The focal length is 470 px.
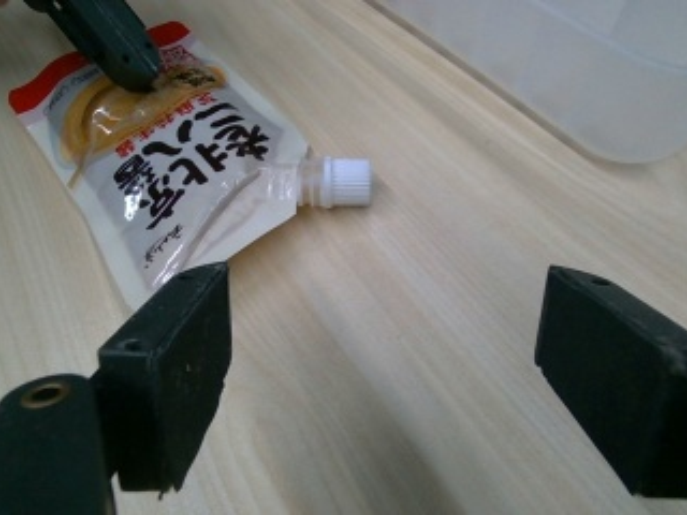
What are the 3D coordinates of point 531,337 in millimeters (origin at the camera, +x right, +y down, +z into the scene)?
(60, 26, 151)

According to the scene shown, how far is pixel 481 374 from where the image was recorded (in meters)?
0.146

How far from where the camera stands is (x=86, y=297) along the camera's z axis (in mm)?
174

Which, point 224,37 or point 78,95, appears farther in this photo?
point 224,37

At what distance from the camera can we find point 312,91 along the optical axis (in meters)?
0.220

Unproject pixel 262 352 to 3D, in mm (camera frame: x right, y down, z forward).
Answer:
(-27, 32, 156)

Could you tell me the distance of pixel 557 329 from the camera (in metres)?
0.093

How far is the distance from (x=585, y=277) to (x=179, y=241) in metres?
0.132

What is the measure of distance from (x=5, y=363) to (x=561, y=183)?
0.215 meters

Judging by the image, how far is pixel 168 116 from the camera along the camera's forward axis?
0.192 m

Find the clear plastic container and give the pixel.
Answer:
(625, 74)

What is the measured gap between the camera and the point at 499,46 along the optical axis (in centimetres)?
18.5

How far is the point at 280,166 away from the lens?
0.180 metres

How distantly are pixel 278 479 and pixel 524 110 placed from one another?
0.572ft

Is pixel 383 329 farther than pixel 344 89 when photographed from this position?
No

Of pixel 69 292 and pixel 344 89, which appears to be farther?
pixel 344 89

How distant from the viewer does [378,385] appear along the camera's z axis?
147 mm

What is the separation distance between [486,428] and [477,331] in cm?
3.0
